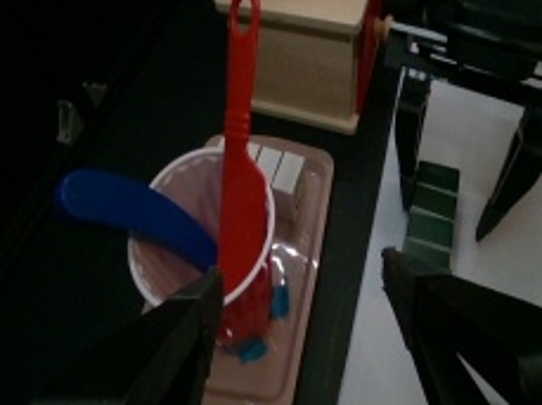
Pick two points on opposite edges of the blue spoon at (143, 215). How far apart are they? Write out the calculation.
Real size ~ 11.0 cm
Edge pixels: (60, 181), (214, 244)
Size in the image = sqrt((214 - 60)**2 + (244 - 181)**2) = 166 px
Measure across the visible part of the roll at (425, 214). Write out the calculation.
Real size ~ 3.5 cm
Edge pixels: (410, 213), (452, 218)
Size in the image = sqrt((452 - 410)**2 + (218 - 213)**2) = 42 px
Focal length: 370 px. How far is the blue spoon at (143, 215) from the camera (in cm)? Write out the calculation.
Depth = focal length * real size / size in the image = 370 * 11.0 / 166 = 24.5 cm
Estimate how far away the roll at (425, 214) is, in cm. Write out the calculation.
Depth = focal length * real size / size in the image = 370 * 3.5 / 42 = 30.8 cm
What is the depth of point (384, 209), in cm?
37.3
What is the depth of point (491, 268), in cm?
33.5
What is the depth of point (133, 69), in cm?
49.7
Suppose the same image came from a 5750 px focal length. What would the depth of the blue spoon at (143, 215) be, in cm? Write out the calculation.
Depth = focal length * real size / size in the image = 5750 * 11.0 / 166 = 381.0 cm
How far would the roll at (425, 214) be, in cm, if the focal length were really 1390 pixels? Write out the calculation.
Depth = focal length * real size / size in the image = 1390 * 3.5 / 42 = 115.8 cm
